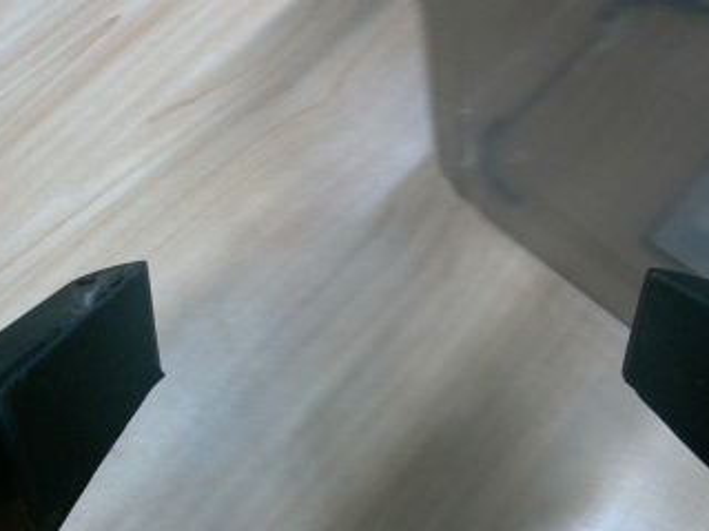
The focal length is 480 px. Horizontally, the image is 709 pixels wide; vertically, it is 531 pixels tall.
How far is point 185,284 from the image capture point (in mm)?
157

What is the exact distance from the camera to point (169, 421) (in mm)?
141

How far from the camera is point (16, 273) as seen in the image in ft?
0.543

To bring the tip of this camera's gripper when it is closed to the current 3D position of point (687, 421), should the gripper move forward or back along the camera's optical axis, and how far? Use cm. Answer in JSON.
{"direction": "back", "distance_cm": 3.7}

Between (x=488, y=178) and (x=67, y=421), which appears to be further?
(x=488, y=178)

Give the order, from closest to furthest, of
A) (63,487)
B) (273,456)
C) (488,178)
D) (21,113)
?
(63,487), (273,456), (488,178), (21,113)

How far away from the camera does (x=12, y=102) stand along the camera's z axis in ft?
0.640

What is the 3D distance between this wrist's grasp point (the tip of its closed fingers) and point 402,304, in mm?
33

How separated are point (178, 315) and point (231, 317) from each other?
0.059ft

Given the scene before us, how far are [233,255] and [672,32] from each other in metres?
0.172

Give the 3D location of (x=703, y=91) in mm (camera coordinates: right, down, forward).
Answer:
(116, -58, 161)

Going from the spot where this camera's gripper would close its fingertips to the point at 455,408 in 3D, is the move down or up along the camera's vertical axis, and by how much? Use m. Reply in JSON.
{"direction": "down", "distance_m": 0.032}

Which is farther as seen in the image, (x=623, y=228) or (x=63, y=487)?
(x=623, y=228)

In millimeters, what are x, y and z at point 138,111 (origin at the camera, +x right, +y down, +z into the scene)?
(-84, -60, 186)

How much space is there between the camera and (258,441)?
0.447 feet

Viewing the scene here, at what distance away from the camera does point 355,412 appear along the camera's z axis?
13.6 centimetres

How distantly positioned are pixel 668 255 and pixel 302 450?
0.121 meters

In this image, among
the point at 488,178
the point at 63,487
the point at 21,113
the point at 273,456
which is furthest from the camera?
the point at 21,113

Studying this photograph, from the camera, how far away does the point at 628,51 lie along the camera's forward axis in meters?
0.170

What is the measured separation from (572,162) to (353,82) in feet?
0.269

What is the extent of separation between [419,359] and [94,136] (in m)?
0.149

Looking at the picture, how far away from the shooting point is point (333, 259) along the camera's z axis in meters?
0.154

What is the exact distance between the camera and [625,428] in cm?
12.7

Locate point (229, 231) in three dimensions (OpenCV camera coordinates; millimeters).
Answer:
(-42, -12, 162)

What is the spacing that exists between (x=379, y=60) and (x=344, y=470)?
0.143 m

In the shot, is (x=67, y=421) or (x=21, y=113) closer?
(x=67, y=421)

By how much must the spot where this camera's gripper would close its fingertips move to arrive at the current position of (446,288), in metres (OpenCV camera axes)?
(0.020, -0.001, 0.033)
